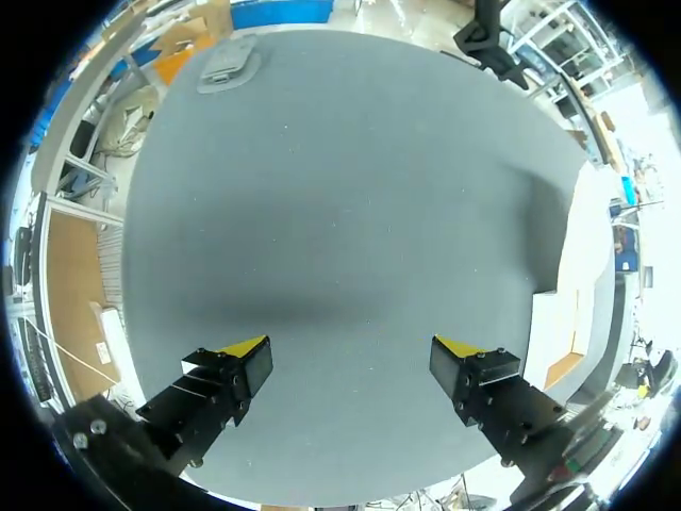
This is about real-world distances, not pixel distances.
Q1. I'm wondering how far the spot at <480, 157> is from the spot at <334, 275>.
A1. 22.9 centimeters

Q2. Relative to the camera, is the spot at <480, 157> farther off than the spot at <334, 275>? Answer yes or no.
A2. Yes

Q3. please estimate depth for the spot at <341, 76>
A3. 19.7 centimeters

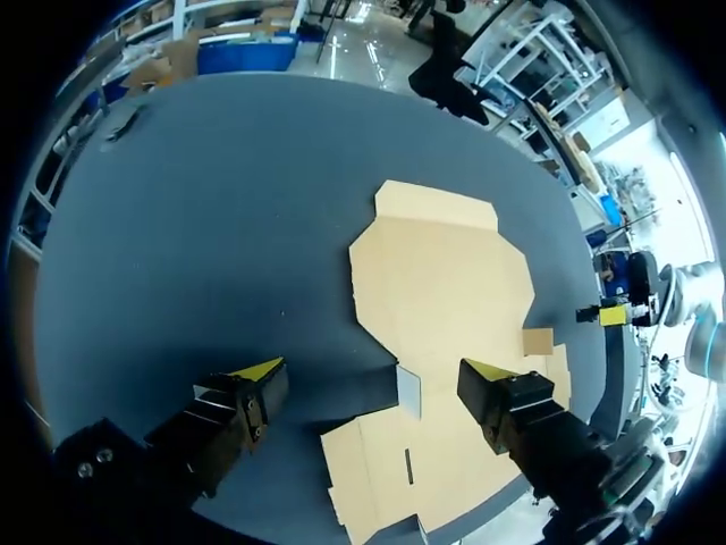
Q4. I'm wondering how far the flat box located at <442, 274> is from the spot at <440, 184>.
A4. 12.7 centimeters

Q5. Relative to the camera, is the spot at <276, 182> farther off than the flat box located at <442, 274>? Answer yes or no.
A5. No

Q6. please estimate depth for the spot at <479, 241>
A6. 28.4 centimeters

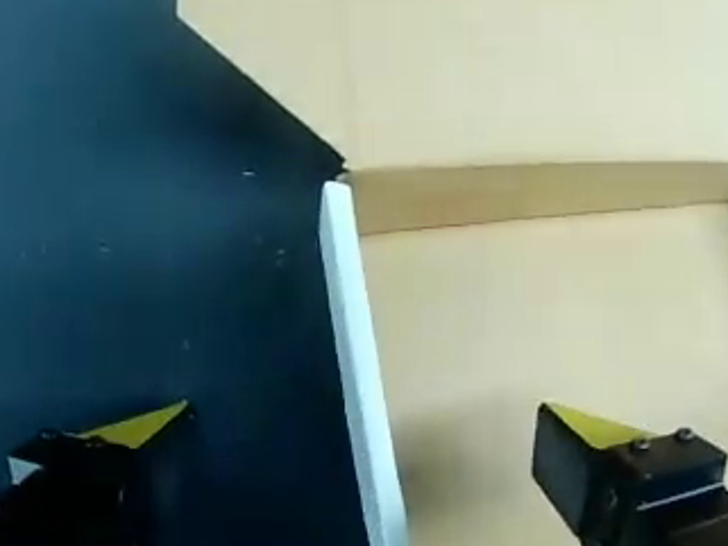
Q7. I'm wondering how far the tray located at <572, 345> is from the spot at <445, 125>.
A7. 8.9 centimeters

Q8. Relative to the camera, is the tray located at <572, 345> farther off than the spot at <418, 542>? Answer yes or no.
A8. Yes

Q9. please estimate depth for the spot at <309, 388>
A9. 13.4 centimeters

